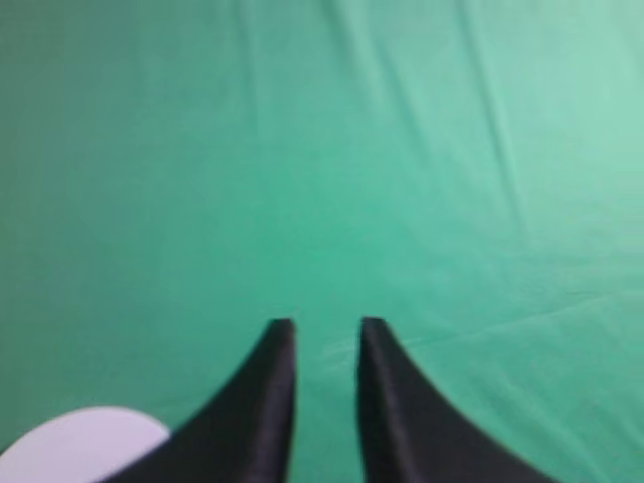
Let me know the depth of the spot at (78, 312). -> Roughly 269 mm.
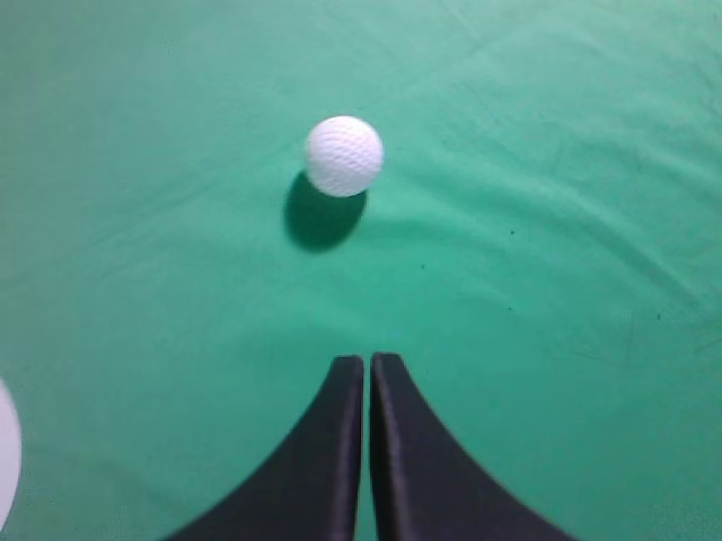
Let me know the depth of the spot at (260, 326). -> Roughly 254 mm.
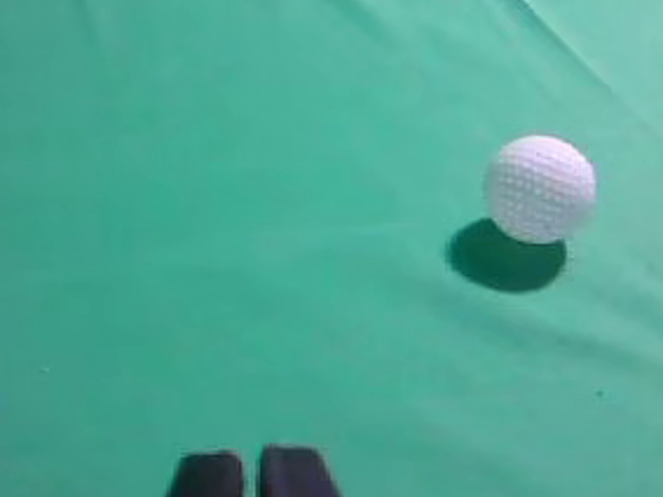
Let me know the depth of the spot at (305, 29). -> Roughly 525 mm.
